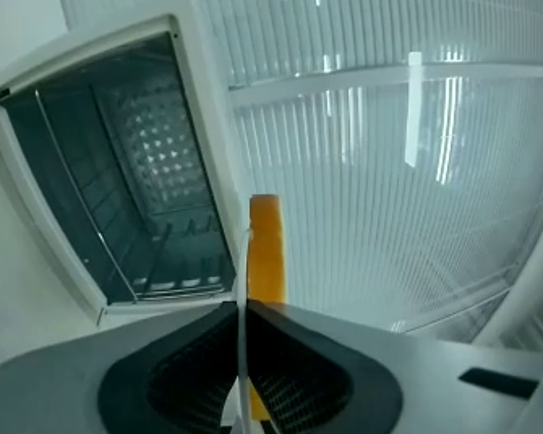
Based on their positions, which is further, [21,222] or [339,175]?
[339,175]

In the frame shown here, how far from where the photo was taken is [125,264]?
0.37 metres

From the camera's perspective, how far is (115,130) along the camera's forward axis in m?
0.38

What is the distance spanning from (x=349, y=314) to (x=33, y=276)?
917 millimetres

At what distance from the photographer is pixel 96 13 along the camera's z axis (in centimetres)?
28.1

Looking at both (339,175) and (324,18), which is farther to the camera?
(339,175)

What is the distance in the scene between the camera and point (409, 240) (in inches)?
27.69

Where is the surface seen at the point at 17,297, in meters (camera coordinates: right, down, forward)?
(-0.283, 0.106, 0.189)

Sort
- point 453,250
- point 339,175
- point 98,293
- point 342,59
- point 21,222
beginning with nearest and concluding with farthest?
point 21,222, point 98,293, point 342,59, point 339,175, point 453,250

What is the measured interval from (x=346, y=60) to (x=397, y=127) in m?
0.19

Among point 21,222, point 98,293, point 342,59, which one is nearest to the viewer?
point 21,222

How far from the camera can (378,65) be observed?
41.6 cm

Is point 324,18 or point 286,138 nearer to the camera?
point 324,18

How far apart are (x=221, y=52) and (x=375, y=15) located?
0.998 feet

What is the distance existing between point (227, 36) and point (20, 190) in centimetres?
40.5

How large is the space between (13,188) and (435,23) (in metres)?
0.77

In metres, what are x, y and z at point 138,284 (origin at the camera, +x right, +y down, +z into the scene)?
(-0.203, 0.111, 0.346)

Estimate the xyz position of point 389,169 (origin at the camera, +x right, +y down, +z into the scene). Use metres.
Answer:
(0.284, -0.108, 0.561)

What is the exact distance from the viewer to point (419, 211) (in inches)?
25.48

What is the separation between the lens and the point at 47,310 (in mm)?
232

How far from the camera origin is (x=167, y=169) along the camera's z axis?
0.44m

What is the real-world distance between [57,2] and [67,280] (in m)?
0.52

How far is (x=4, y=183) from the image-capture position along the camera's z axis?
18.5 centimetres
